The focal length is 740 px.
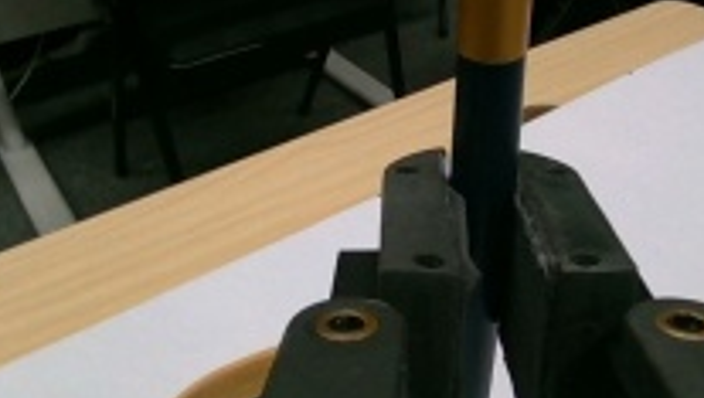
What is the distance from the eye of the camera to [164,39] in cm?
110.9

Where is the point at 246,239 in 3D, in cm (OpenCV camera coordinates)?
(-5.4, 2.2, 39.5)

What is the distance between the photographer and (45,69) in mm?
1935

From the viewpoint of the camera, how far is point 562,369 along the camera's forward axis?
0.265 feet

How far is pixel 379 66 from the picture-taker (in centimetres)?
185.4

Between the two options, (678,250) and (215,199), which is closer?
(678,250)

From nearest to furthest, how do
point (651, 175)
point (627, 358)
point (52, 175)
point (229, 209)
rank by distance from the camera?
1. point (627, 358)
2. point (651, 175)
3. point (229, 209)
4. point (52, 175)

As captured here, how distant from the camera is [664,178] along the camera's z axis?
1.249ft

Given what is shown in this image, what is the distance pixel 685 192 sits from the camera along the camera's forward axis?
0.371 m

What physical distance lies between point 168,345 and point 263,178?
14.8 cm

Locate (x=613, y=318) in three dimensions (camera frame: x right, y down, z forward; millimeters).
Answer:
(29, 13, 79)

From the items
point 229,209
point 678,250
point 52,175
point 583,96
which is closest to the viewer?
point 678,250

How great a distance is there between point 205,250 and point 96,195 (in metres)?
1.186

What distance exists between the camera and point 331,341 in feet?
0.232

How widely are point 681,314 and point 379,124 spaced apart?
0.409 meters

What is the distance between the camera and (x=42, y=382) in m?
0.300

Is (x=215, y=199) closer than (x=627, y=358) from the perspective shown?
No

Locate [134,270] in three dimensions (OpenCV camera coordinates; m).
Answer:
(-0.108, 0.036, 0.381)

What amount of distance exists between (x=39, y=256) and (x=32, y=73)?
5.386 feet

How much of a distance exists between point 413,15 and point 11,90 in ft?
3.390

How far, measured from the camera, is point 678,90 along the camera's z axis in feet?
1.493

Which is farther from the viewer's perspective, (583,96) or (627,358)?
(583,96)

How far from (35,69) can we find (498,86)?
6.499ft
